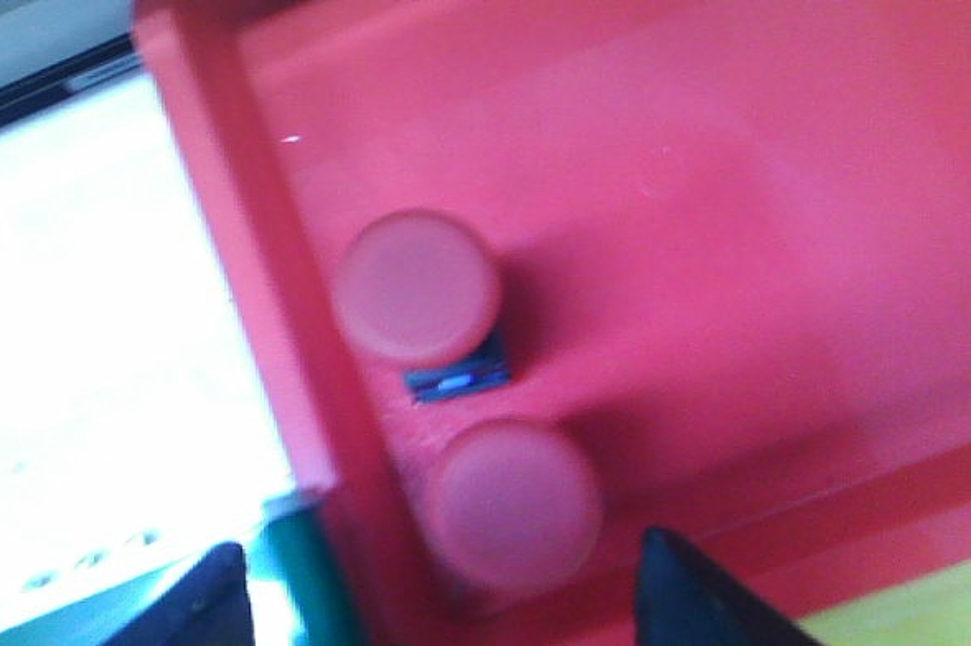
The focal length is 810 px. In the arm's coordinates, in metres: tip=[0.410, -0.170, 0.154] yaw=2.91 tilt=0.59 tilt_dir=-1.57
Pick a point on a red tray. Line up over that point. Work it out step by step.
Red tray: pixel (716, 190)
Where the gripper would land: (498, 583)
Offset right in the image ≈ 0.065 m
Offset up in the image ≈ 0.114 m
Image right, in the arm's axes = (cos(yaw), sin(yaw)) = (cos(2.91), sin(2.91)) = (-0.973, 0.230)
Image up, in the arm's axes = (-sin(yaw), cos(yaw)) = (-0.230, -0.973)
Move = offset right × image right + offset up × image up = 0.065 × (-0.973, 0.230) + 0.114 × (-0.230, -0.973) = (-0.089, -0.096) m
Goal = tip + move = (0.410, -0.170) + (-0.089, -0.096) = (0.321, -0.266) m
Distance to move = √((-0.089)² + (-0.096)²) = 0.131 m
Already lined up (within 0.02 m)? 0.131 ≥ 0.02, so no
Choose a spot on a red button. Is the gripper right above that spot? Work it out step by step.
Red button: pixel (416, 284)
Where the gripper would land: (498, 583)
Offset right in the image ≈ -0.015 m
Offset up in the image ≈ 0.065 m
Image right, in the arm's axes = (cos(yaw), sin(yaw)) = (cos(2.91), sin(2.91)) = (-0.973, 0.230)
Image up, in the arm's axes = (-sin(yaw), cos(yaw)) = (-0.230, -0.973)
Move = offset right × image right + offset up × image up = -0.015 × (-0.973, 0.230) + 0.065 × (-0.230, -0.973) = (0.000, -0.067) m
Goal = tip + move = (0.410, -0.170) + (0.000, -0.067) = (0.410, -0.237) m
Distance to move = √(0.000² + (-0.067)²) = 0.067 m
Lined up (within 0.02 m)? 0.067 ≥ 0.02, so no
